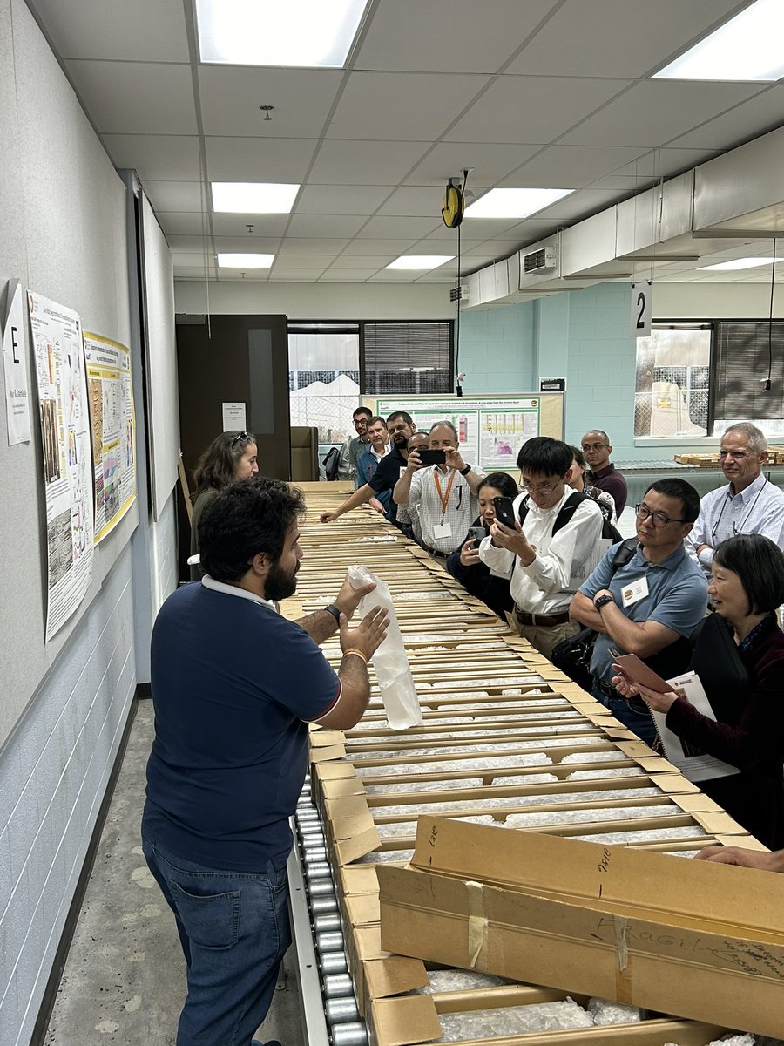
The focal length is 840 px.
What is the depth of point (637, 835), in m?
1.70
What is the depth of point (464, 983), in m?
1.31
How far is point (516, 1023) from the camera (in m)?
1.23
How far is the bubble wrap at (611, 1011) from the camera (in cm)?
124.3
